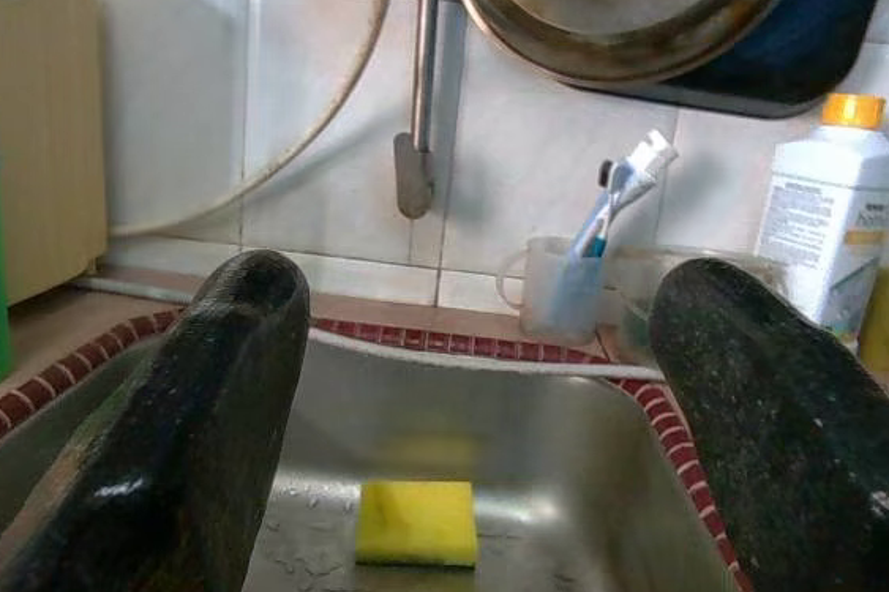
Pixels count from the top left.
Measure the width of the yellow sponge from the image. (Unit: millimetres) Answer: 62 millimeters
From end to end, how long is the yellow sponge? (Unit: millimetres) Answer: 87 millimeters
